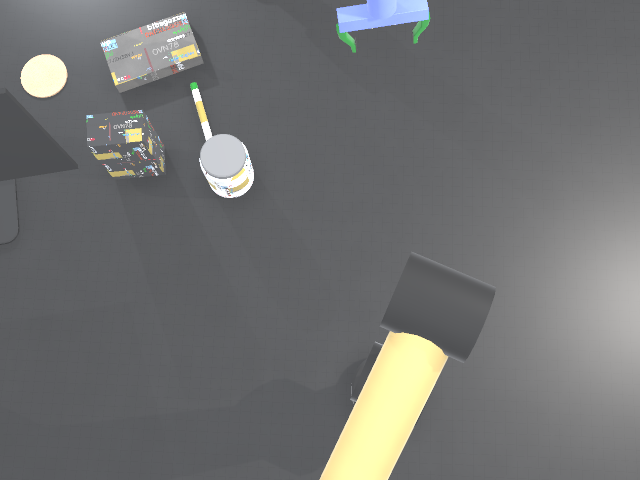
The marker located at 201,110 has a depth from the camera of one hundred fifty-five centimetres.
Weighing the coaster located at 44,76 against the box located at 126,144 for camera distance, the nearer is the box.
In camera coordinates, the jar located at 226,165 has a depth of one hundred forty-one centimetres.
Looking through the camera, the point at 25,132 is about one hundred twenty-four centimetres away.
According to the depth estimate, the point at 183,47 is one hundred fifty-six centimetres from the camera.
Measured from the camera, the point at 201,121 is one hundred fifty-five centimetres away.
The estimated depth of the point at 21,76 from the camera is one hundred fifty-nine centimetres.
